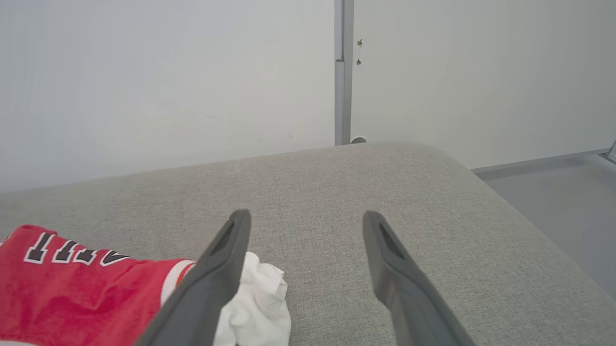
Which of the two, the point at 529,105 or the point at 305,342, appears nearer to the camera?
the point at 305,342

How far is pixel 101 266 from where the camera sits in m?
0.218

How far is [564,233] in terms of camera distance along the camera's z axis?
76.5 centimetres

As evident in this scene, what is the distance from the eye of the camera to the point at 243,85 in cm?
54.4

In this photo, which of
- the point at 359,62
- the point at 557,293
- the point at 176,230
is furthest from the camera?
the point at 359,62

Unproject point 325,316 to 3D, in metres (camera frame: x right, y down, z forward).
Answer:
(0.013, 0.112, 0.224)

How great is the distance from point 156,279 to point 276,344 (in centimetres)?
9.6

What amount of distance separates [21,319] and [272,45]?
19.38 inches

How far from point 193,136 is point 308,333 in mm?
468

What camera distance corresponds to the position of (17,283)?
19.8 centimetres

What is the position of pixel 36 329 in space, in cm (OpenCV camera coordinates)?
(-18.6, 10.8, 18.5)

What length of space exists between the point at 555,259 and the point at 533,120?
0.776 meters

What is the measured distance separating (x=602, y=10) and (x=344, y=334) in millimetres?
1062

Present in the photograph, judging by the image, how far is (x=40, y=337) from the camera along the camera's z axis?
182 mm

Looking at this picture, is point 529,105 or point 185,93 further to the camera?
point 529,105

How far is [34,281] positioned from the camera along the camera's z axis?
0.201 m

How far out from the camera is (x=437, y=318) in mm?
65

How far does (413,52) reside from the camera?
65.3 centimetres

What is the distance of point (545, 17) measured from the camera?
0.690 meters

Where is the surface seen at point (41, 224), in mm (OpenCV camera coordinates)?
(-313, 61, 322)

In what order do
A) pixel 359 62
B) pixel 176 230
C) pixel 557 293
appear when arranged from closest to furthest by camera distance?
pixel 557 293
pixel 176 230
pixel 359 62

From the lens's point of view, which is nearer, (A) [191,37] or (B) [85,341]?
(B) [85,341]

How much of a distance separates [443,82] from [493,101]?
18.9 cm
